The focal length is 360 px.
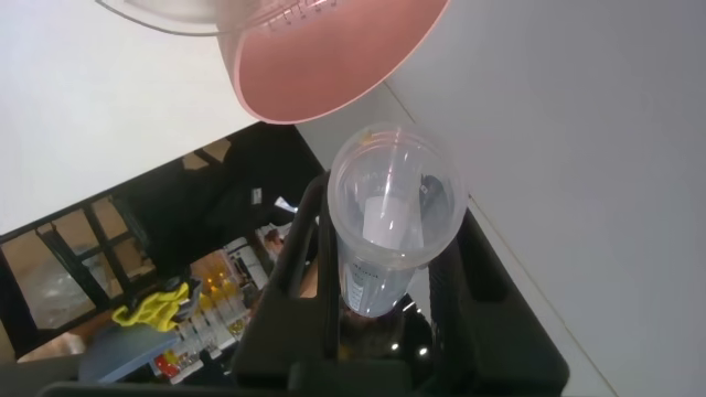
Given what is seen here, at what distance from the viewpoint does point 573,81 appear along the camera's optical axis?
0.25 meters

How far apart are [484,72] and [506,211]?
143 millimetres

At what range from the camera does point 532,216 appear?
13.54 inches

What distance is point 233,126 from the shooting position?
35.1 centimetres

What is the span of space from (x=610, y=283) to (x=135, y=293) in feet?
2.58

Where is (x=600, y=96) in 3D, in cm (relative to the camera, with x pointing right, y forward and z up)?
(16.9, 24.0, 7.2)

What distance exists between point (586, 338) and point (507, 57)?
0.949ft

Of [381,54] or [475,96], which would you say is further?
[475,96]

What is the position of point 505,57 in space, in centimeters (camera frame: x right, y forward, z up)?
(12.4, 28.5, 11.6)

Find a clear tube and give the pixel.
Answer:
(385, 221)

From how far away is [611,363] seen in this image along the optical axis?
1.146 ft

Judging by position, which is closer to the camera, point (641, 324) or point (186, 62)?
point (186, 62)

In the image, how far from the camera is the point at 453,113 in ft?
1.19

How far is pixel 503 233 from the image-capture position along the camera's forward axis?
38.8cm

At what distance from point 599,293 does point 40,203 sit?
483 mm

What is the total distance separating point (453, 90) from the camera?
1.143 feet

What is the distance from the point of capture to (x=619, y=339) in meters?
0.33

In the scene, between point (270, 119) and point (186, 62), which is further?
point (186, 62)
